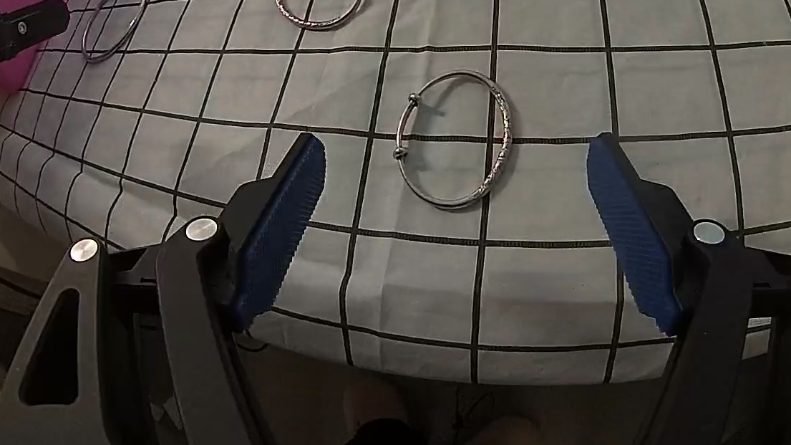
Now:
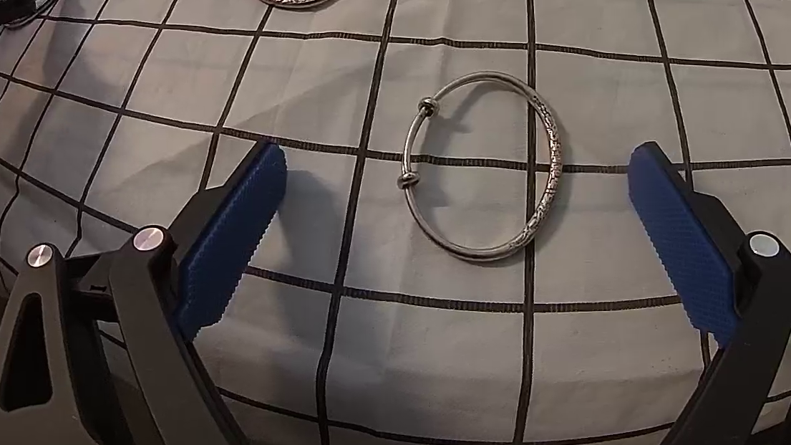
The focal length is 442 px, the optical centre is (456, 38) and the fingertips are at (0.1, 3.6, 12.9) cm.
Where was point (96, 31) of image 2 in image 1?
[170, 60]
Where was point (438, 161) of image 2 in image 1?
[423, 138]
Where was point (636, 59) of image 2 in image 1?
[583, 50]
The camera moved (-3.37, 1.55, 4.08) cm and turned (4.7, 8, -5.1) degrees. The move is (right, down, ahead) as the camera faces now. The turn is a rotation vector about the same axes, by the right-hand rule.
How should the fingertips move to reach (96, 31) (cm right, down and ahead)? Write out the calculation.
Match in image 1: (170, 60)
Lens distortion: noticeable, but triangulation still works here
With the camera's turn undone = (170, 60) rotated by (-4.7, -8, 5.1) degrees = (68, 70)
Parallax in y = 70 − 31 = 39 px
Pixels from centre = 70 − 38 = 32 px
Depth = (focal length × move down − pixels from centre × move ahead) ÷ parallax = (442 × 1.55 − 32 × 4.08) ÷ 39 = (685.1 − 130.56) ÷ 39 = 554.54 ÷ 39 = 14.2 cm
Right of the camera ≈ -15.3 cm
Down from the camera ≈ -0.3 cm
Offset = (right, down, depth) − fingertips = (-15.3, -0.3, 14.2) − (0.1, 3.6, 12.9) = (-15.4, -3.9, 1.3) cm
Between the fingers? no
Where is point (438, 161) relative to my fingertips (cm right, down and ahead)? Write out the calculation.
Match in image 1: (423, 138)
Lens distortion: small
With the camera's turn undone = (423, 138) rotated by (-4.7, -8, 5.1) degrees = (348, 173)
Parallax in x = 348 − 438 = -90 px
Pixels from centre = 348 − 456 = -108 px
Depth = (focal length × move right − pixels from centre × move ahead) ÷ parallax = (442 × (-3.37) − (-108) × 4.08) ÷ (-90) = (-1489.54 − (-440.64)) ÷ (-90) = -1048.9 ÷ (-90) = 11.7 cm
Right of the camera = (x − centre x) × depth ÷ focal length = (438 − 456) × 11.7 ÷ 442 = -0.5 cm
Down from the camera = (y − centre y) × depth ÷ focal length = (161 − 38) × 11.7 ÷ 442 = 3.3 cm
Offset = (right, down, depth) − fingertips = (-0.5, 3.3, 11.7) − (0.1, 3.6, 12.9) = (-0.6, -0.3, -1.2) cm
Between the fingers? yes
